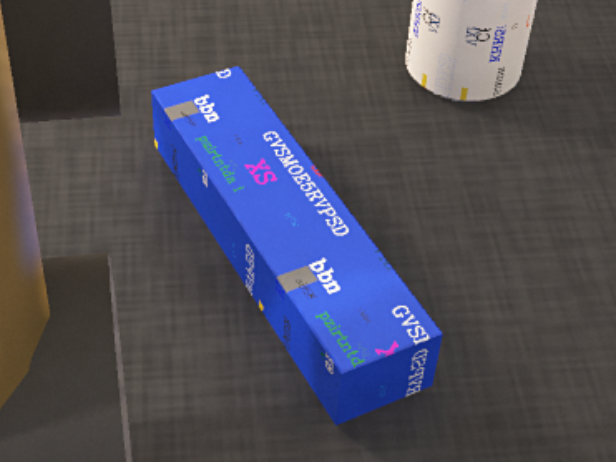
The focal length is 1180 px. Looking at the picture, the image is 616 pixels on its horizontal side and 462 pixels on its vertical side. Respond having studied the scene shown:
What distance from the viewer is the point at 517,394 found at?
49.1 centimetres

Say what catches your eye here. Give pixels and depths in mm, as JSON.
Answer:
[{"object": "box", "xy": [296, 246], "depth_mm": 496}]

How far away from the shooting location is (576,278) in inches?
21.23

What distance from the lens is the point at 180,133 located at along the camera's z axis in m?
0.544

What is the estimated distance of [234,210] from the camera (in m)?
0.510

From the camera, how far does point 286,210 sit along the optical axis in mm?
511

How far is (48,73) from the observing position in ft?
1.079

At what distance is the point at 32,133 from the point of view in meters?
0.592
